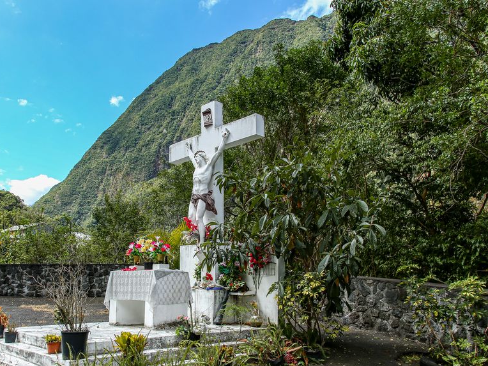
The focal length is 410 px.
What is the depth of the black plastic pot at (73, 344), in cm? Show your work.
Edges: (75, 331), (75, 359)
Real size: about 29.6 cm
Size in pixels = 359 - 331 = 28 px
Distance from the camera = focal length * real size / size in pixels = 410 * 29.6 / 28 = 433.4 cm
